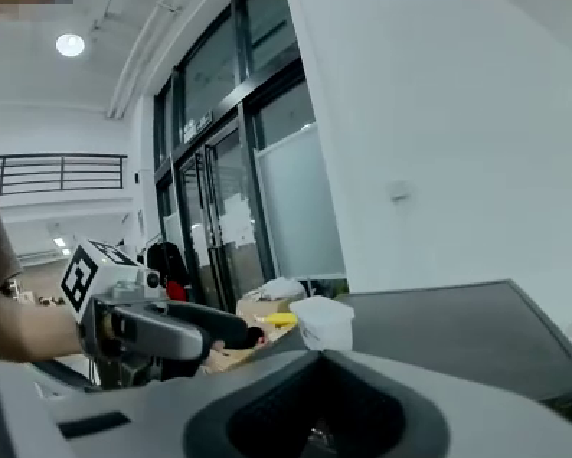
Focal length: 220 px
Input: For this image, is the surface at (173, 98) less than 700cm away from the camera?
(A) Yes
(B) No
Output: (A)
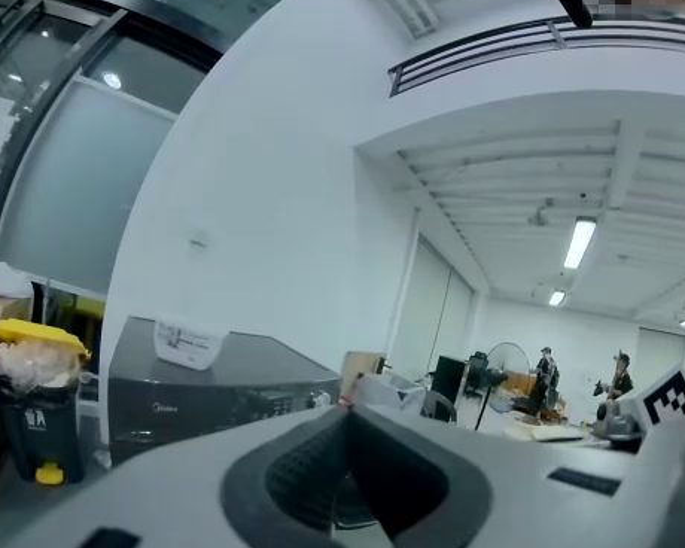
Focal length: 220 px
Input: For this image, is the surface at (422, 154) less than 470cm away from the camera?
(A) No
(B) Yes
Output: (B)
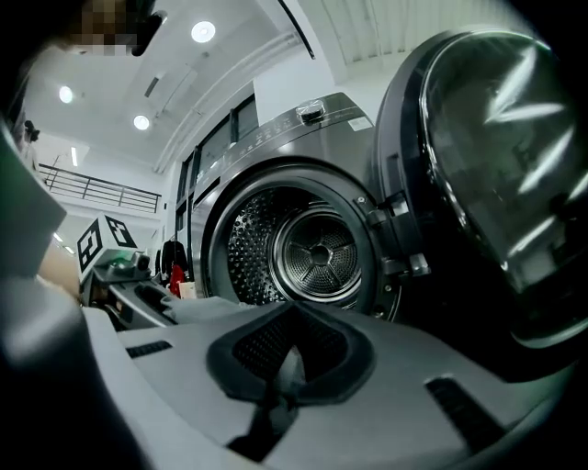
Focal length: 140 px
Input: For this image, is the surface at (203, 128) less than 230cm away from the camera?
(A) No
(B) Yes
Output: (A)
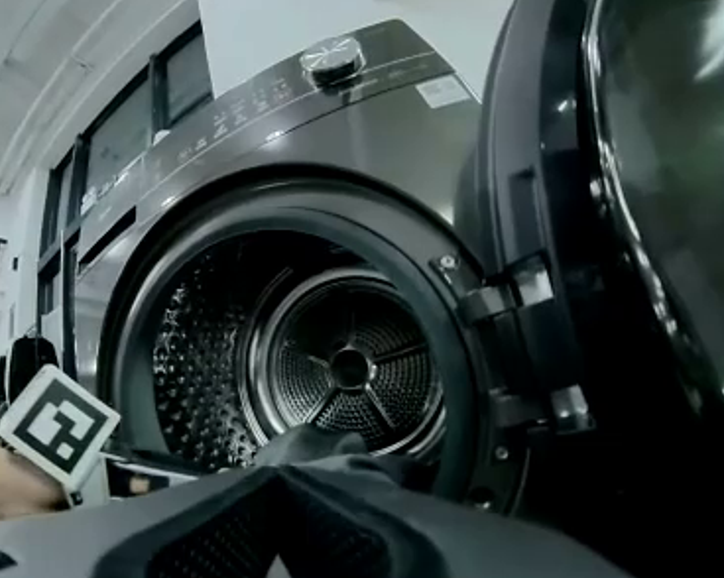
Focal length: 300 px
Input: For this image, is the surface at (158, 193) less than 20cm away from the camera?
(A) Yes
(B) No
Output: (B)
